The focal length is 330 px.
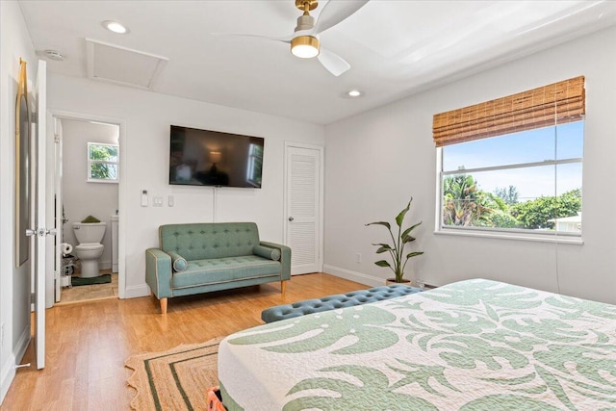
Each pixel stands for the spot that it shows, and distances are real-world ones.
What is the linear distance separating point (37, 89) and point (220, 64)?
1.49 metres

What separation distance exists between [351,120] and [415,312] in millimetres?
3856

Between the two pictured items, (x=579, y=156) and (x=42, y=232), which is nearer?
(x=42, y=232)

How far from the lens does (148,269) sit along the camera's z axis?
368 centimetres

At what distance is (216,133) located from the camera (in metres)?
4.30

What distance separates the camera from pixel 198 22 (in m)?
2.49

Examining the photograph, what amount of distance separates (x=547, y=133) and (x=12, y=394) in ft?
14.2

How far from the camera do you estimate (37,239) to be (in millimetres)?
2131

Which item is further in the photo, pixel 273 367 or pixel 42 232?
pixel 42 232

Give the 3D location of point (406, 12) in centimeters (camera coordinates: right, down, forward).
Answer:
(70, -137, 233)

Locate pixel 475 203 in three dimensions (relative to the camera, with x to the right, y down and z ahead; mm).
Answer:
(1794, -21, 3506)

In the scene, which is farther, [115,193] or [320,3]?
[115,193]

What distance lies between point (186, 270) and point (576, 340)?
125 inches

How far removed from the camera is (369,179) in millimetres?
4641

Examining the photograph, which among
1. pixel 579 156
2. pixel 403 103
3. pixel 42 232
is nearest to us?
pixel 42 232

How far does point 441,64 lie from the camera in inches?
124

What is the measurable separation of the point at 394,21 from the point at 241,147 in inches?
104

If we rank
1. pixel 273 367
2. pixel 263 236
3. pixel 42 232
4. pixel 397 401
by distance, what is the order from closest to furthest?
pixel 397 401, pixel 273 367, pixel 42 232, pixel 263 236

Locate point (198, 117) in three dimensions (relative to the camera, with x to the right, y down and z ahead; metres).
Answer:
(-1.45, -1.16, 4.36)

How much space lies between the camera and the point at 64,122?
17.1 ft

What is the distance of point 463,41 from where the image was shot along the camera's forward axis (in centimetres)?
272

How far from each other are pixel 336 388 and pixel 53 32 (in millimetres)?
3349

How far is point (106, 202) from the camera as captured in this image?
5531mm
